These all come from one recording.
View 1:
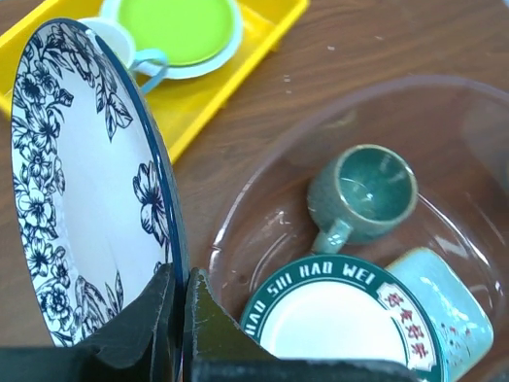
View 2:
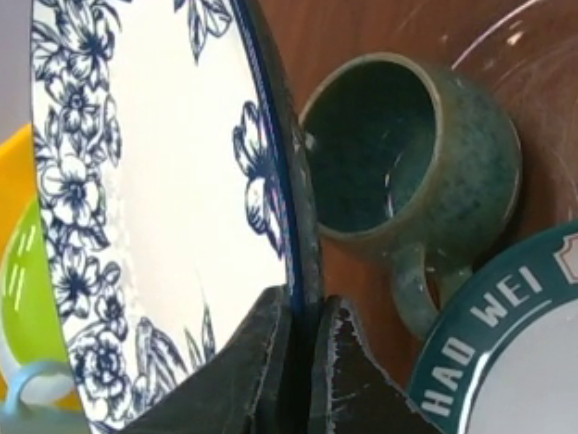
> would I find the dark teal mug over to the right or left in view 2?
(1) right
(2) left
(1) right
